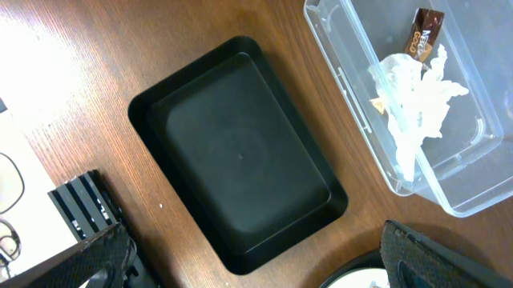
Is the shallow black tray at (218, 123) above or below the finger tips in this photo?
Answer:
above
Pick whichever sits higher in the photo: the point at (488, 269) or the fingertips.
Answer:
the fingertips
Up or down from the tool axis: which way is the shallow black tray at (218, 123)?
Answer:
down
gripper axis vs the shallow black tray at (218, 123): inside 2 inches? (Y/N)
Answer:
N
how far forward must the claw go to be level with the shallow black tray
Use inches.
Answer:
10.6 inches
